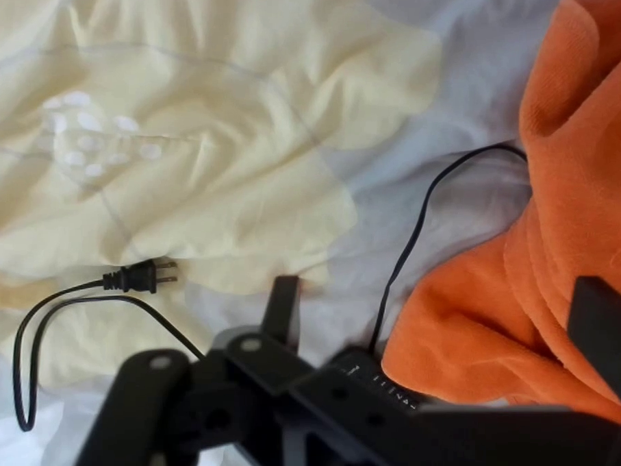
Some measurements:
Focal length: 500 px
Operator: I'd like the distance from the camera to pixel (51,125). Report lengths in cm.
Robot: 32.4 cm
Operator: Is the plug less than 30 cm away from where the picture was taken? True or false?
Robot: False
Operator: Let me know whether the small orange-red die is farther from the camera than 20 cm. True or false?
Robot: This image doesn't seem to have a small orange-red die in it.
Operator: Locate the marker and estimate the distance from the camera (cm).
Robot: No marker in view, so I can't say.
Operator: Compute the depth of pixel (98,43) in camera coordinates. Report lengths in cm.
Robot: 29.7 cm
